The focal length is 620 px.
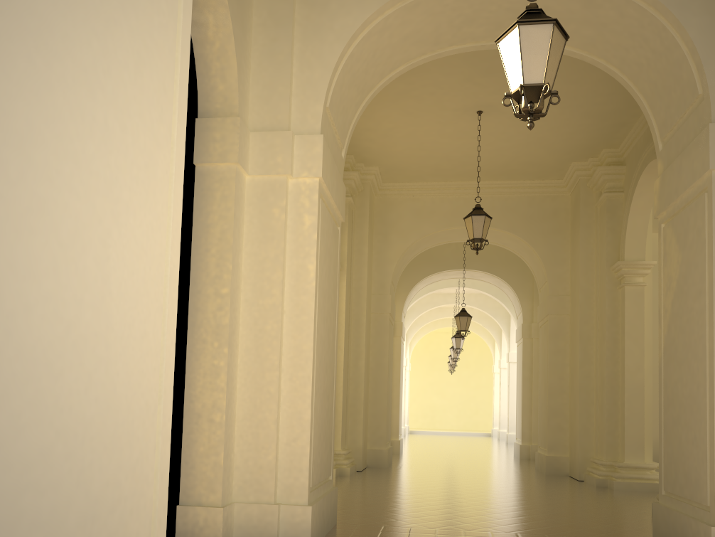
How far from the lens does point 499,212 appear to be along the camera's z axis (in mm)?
14684

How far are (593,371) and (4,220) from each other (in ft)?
41.1

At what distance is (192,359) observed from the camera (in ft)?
18.5

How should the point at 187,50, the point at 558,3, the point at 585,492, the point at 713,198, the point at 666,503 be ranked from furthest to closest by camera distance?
the point at 585,492 > the point at 558,3 > the point at 666,503 > the point at 713,198 > the point at 187,50

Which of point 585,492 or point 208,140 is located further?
point 585,492

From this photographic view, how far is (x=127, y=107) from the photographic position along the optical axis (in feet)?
8.30

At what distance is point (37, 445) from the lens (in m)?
1.84

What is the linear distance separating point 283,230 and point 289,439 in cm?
200

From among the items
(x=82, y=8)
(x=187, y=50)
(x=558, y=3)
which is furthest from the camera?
(x=558, y=3)

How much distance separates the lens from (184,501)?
5.35 metres

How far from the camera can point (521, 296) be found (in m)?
18.6

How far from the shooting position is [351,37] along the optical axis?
658 cm

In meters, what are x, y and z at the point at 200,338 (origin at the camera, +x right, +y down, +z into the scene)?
(-1.44, 0.64, 5.67)

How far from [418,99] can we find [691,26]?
17.8 feet

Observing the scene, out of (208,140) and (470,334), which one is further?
(470,334)

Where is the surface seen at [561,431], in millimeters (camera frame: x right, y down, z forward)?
(4529, 3577, 13396)

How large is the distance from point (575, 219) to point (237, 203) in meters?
9.83

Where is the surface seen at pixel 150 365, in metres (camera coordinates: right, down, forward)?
(-0.88, 0.41, 2.60)

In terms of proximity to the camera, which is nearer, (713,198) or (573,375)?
(713,198)

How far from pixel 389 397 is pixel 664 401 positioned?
8.65 m

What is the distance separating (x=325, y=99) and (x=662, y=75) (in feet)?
11.4

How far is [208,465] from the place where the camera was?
5397 millimetres

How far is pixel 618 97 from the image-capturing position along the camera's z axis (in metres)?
10.8
